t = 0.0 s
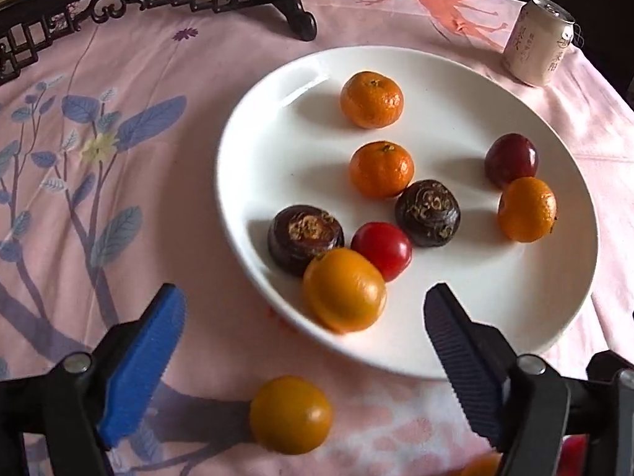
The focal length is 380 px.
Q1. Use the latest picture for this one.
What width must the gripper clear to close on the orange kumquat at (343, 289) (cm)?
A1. 3.6 cm

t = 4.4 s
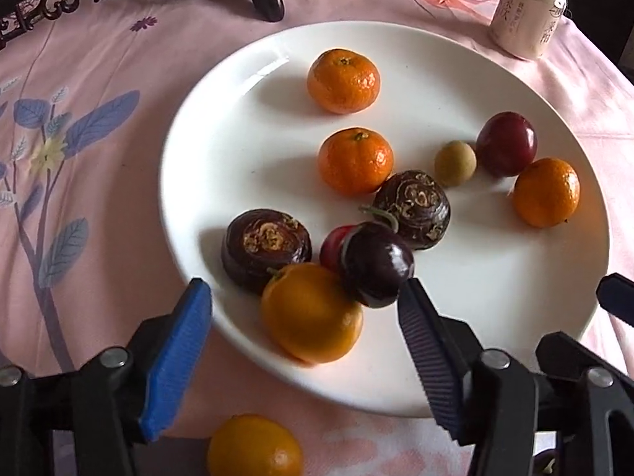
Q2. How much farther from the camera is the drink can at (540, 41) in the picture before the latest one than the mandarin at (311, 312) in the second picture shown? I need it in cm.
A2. 18.6 cm

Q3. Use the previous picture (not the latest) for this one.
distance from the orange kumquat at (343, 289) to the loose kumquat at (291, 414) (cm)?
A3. 5.8 cm

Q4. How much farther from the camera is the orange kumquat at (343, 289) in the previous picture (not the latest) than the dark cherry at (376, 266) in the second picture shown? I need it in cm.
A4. 3.4 cm

